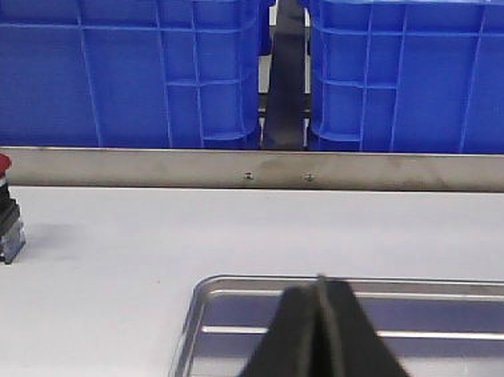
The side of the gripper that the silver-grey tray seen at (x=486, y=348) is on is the right.
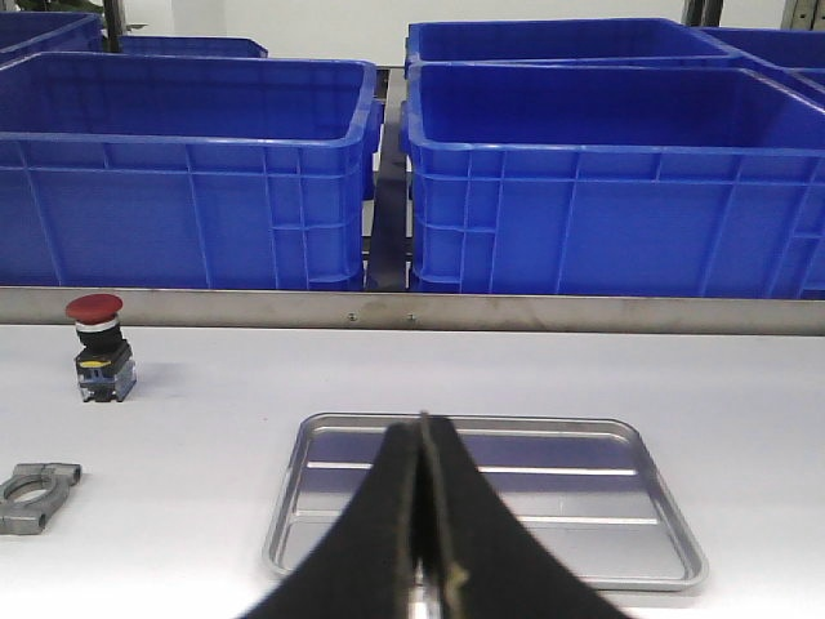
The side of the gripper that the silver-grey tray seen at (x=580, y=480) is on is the right.
